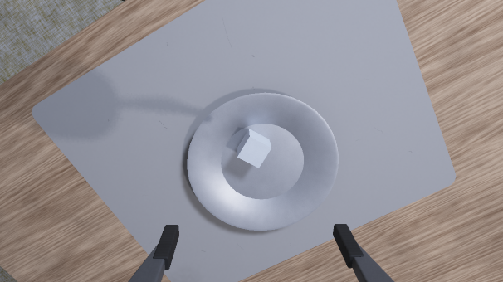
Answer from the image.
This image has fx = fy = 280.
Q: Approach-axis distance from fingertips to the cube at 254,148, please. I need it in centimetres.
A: 15.8
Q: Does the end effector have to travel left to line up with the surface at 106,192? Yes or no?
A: Yes
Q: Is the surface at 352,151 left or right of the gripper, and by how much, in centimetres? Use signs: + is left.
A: -13.2
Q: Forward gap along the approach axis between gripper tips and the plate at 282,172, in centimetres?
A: 18.6
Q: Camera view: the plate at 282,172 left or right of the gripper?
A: right
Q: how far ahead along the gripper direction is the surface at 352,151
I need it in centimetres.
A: 19.1
